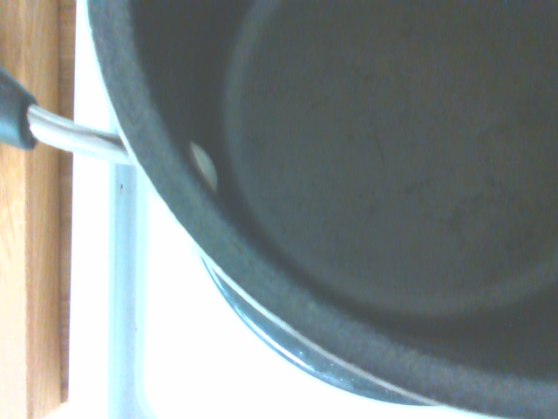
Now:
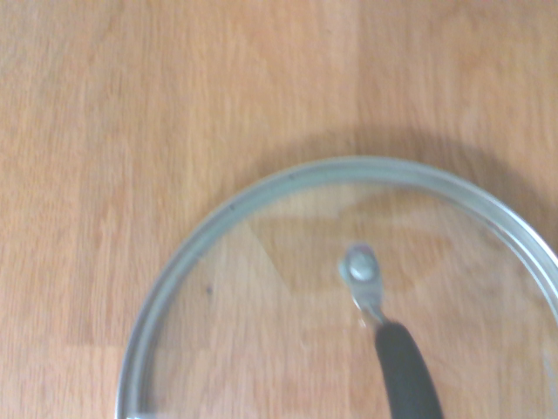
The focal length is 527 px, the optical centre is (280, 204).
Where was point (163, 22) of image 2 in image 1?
out of view
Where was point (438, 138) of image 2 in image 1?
out of view
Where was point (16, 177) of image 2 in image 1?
out of view
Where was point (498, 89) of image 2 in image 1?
out of view
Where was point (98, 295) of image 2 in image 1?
out of view
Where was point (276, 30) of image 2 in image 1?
out of view
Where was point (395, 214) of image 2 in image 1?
out of view
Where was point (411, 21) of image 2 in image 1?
out of view
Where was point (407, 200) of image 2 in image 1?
out of view
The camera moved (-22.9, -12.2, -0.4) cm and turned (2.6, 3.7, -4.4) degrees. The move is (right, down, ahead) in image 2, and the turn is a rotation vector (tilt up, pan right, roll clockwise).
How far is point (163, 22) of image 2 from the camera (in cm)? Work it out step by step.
Same point in image 1: out of view, so can't triangulate
Depth: about 20.2 cm
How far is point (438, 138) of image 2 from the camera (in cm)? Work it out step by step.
Same point in image 1: out of view, so can't triangulate
Depth: about 20.2 cm
